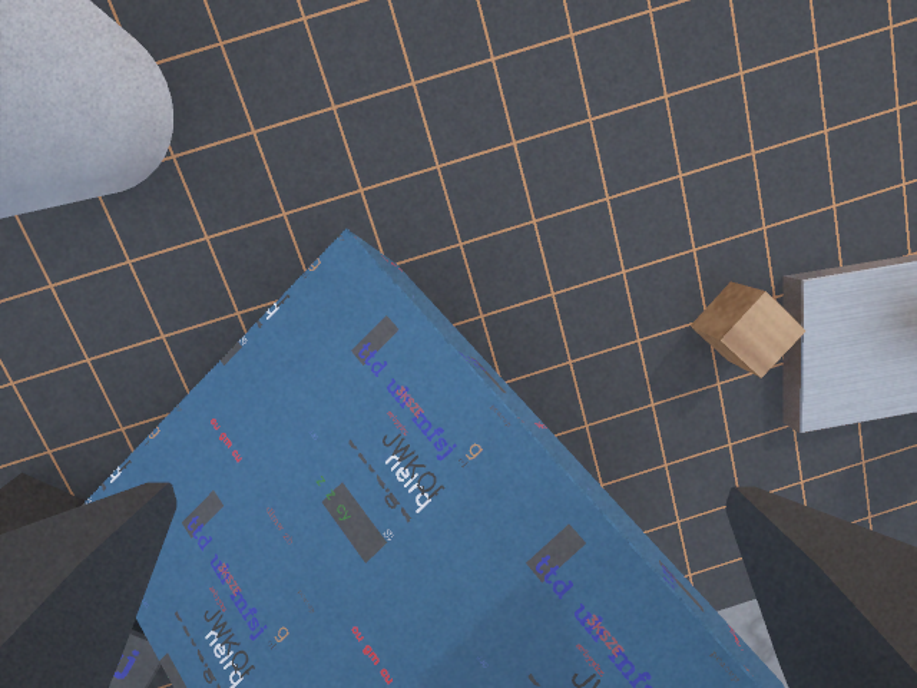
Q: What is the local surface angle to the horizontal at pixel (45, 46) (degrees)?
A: 85
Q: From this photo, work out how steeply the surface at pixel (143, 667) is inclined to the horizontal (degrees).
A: 0
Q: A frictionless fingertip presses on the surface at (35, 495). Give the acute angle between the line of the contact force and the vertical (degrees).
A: 90
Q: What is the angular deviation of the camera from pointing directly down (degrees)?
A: 16
